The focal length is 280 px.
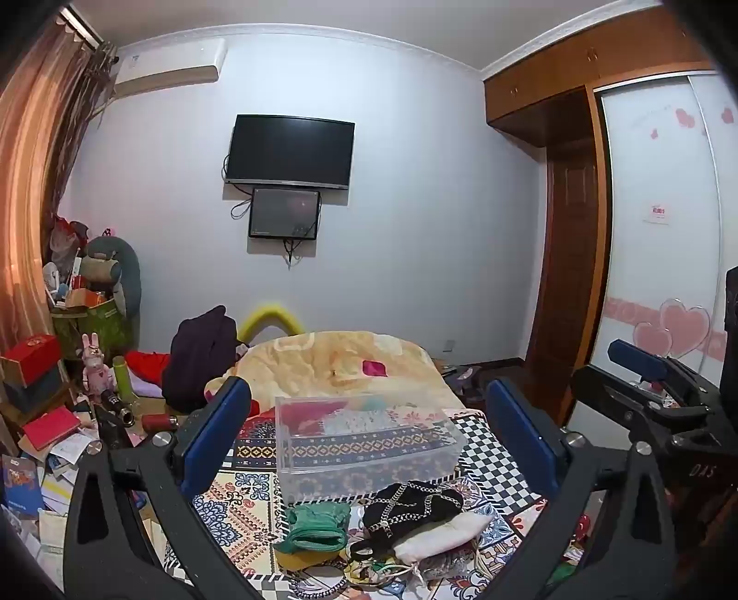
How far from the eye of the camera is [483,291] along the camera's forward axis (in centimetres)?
208.9

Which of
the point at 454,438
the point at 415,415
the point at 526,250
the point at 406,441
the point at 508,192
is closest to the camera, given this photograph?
the point at 454,438

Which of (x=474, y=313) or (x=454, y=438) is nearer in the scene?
(x=454, y=438)

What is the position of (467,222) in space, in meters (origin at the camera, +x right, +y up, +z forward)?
(0.703, 0.549, 1.922)

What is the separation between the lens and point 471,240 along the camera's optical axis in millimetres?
1962

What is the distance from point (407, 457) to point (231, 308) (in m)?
1.554

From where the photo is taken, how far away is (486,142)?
185.1 centimetres

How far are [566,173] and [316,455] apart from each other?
8.406 feet

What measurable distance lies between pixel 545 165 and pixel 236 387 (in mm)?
2787

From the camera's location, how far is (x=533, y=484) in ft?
0.231

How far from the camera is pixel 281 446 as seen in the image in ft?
1.024

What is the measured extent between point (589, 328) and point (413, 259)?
1.181 m

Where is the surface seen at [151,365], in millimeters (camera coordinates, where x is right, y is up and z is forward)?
(-875, -269, 864)

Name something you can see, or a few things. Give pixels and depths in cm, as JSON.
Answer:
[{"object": "patterned bedspread", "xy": [498, 457], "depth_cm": 39.1}]

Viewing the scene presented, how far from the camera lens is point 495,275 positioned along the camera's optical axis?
2095 millimetres

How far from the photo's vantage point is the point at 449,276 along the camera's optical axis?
196.7cm

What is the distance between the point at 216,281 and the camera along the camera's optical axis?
152.6cm

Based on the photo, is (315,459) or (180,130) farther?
(180,130)
